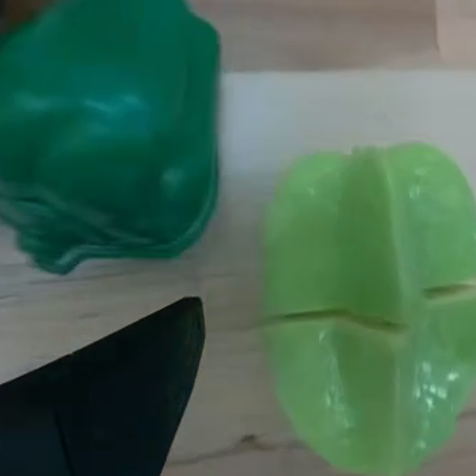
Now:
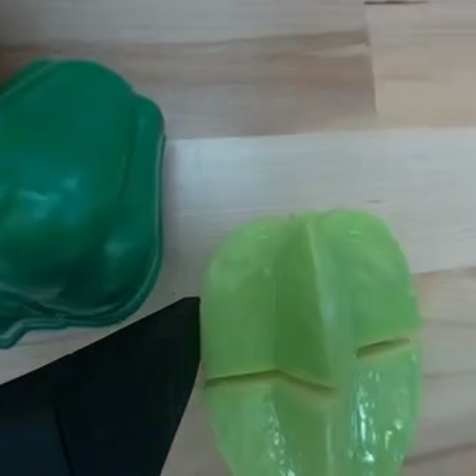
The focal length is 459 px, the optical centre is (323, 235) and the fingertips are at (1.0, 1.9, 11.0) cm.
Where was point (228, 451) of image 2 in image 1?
[285, 394]
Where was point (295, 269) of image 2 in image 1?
[367, 198]
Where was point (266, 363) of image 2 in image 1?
[328, 302]
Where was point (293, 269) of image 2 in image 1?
[364, 198]
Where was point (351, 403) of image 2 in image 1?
[416, 348]
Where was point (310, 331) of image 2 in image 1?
[380, 265]
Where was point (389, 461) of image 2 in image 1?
[446, 411]
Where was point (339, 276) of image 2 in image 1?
[408, 211]
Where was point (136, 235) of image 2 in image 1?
[193, 163]
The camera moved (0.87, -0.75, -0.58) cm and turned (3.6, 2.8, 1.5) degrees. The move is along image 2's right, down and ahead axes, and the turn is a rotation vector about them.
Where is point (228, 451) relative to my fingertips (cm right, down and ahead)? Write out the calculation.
Same point in image 1: (285, 394)
Lens distortion: small
With the camera's turn undone = (285, 394) rotated by (-3.6, -2.8, -1.5) degrees = (266, 429)
Shift in x = 266 - 228 = 38 px
Pixels from centre = 266 - 323 = -57 px
Depth = (focal length * move right - pixels from centre * move ahead) / shift = (459 * 0.87 - (-57) * (-0.58)) / 38 = (399.33 - 33.06) / 38 = 366.27 / 38 = 9.6 cm
Right of the camera = (x - centre x) * depth / focal length = (228 - 323) * 9.6 / 459 = -2.0 cm
Down from the camera = (y - centre y) * depth / focal length = (451 - 235) * 9.6 / 459 = 4.5 cm
Offset = (right, down, depth) - fingertips = (-2.0, 4.5, 9.6) - (1.0, 1.9, 11.0) = (-3.0, 2.6, -1.4) cm
Between the fingers? no
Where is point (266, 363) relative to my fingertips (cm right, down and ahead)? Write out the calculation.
Same point in image 1: (328, 302)
Lens distortion: small
With the camera's turn undone = (328, 302) rotated by (-3.6, -2.8, -1.5) degrees = (308, 332)
Shift in x = 308 - 266 = 42 px
Pixels from centre = 308 - 323 = -15 px
Depth = (focal length * move right - pixels from centre * move ahead) / shift = (459 * 0.87 - (-15) * (-0.58)) / 42 = (399.33 - 8.7) / 42 = 390.63 / 42 = 9.3 cm
Right of the camera = (x - centre x) * depth / focal length = (266 - 323) * 9.3 / 459 = -1.2 cm
Down from the camera = (y - centre y) * depth / focal length = (363 - 235) * 9.3 / 459 = 2.6 cm
Offset = (right, down, depth) - fingertips = (-1.2, 2.6, 9.3) - (1.0, 1.9, 11.0) = (-2.2, 0.7, -1.7) cm
Between the fingers? maybe
